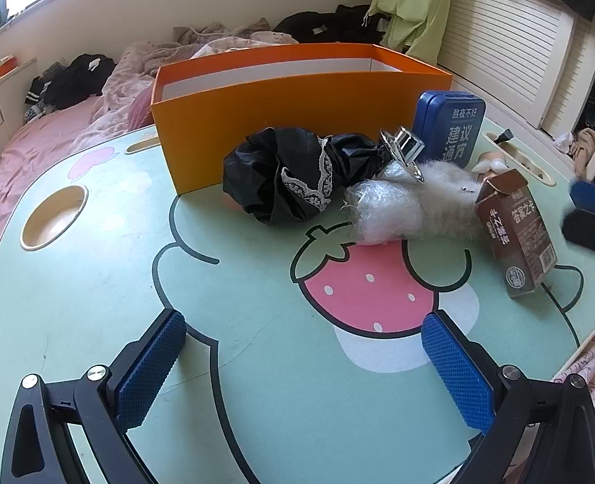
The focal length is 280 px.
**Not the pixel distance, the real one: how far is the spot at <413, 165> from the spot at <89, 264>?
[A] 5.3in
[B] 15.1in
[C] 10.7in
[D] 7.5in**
D

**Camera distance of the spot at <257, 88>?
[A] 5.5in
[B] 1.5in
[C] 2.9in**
A

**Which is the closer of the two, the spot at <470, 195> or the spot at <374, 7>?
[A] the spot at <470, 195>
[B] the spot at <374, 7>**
A

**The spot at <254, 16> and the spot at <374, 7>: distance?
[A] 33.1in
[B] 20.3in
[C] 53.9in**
B

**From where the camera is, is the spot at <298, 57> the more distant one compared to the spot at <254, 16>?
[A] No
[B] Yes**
A

